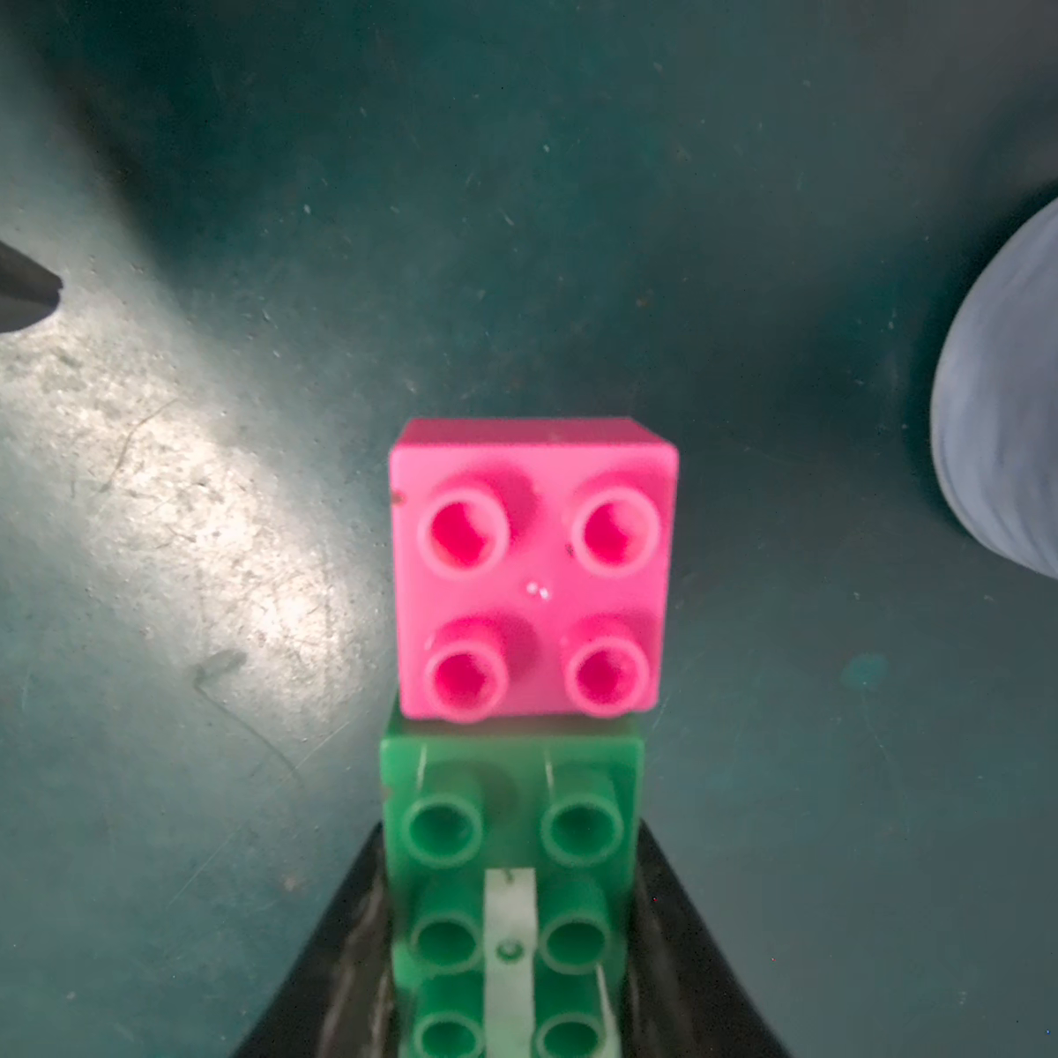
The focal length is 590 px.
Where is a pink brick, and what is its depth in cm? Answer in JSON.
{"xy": [529, 504], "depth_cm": 6.5}
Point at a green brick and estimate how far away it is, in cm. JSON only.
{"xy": [517, 791], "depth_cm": 6.9}
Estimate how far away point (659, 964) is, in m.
0.061
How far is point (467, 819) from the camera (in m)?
0.069
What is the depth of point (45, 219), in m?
0.144
